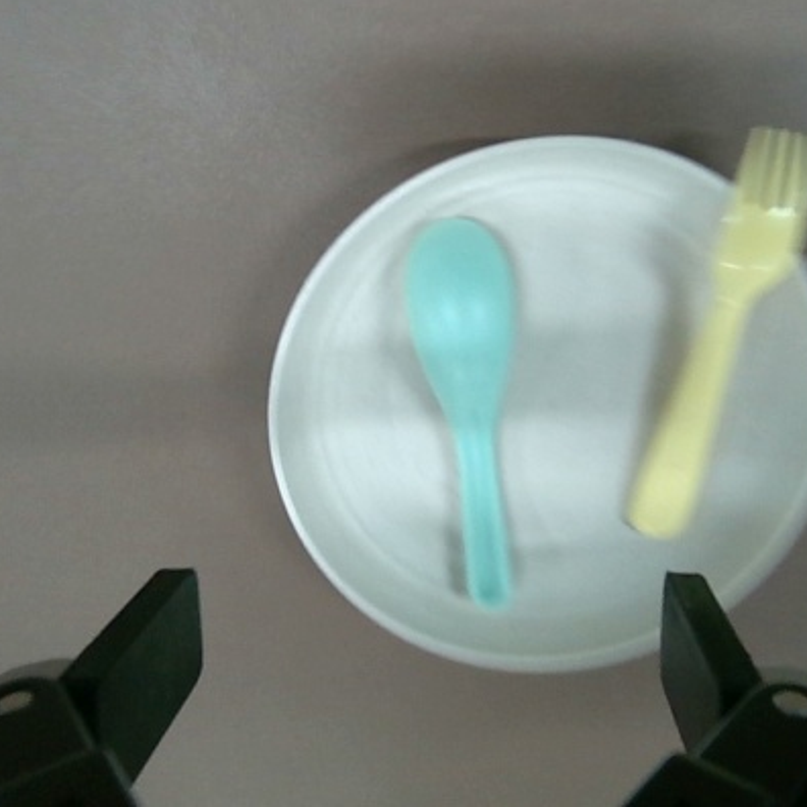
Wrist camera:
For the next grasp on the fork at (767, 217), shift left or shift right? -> right
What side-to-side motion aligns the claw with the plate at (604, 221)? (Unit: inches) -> right by 2.1 inches
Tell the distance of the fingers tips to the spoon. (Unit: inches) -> 5.0 inches
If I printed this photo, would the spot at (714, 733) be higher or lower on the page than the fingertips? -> lower
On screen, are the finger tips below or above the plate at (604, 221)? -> below
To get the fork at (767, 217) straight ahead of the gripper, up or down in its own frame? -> up
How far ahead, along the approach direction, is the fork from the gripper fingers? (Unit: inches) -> 3.7 inches
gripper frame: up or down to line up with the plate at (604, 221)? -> up
